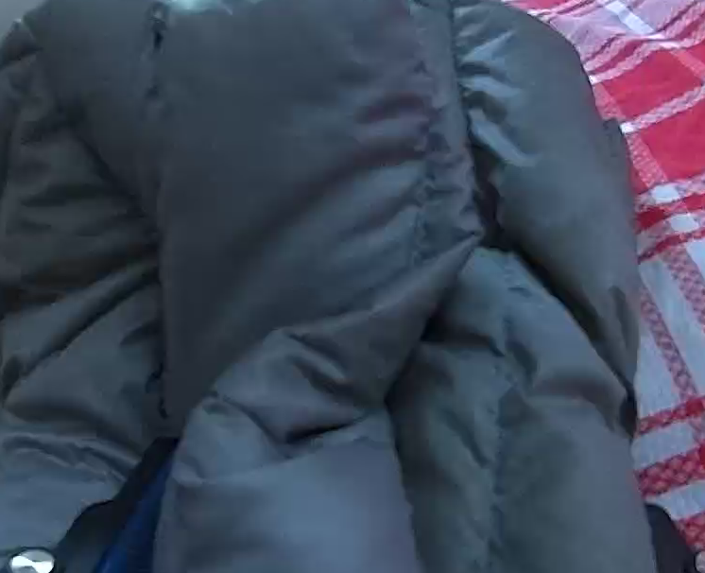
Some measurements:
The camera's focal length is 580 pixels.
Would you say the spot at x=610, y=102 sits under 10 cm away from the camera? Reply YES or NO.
NO
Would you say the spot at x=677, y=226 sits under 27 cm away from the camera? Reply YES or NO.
YES
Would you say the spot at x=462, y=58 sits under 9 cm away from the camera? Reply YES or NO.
NO
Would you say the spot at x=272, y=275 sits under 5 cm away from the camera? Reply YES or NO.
NO
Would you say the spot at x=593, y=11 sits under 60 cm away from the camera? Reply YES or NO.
YES
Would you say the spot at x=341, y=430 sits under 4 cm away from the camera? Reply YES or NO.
NO
